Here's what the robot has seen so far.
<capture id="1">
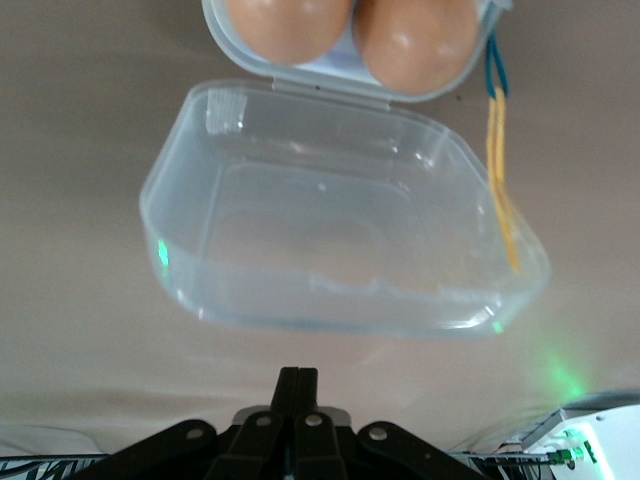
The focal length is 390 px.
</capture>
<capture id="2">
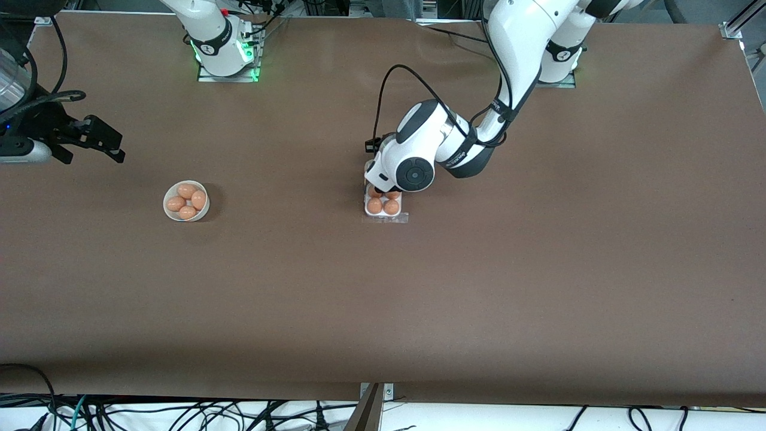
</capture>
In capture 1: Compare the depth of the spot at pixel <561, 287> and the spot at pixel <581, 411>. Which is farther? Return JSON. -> {"estimate": "spot at pixel <581, 411>"}
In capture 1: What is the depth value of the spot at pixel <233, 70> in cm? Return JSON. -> {"estimate_cm": 17.8}
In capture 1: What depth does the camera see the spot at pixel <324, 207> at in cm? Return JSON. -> {"estimate_cm": 24.2}
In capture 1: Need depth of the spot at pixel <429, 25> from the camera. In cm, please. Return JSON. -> {"estimate_cm": 12.4}
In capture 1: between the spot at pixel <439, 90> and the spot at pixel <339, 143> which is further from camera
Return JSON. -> {"estimate": "spot at pixel <339, 143>"}
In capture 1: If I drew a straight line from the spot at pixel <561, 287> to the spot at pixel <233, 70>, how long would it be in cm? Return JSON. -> {"estimate_cm": 30.6}
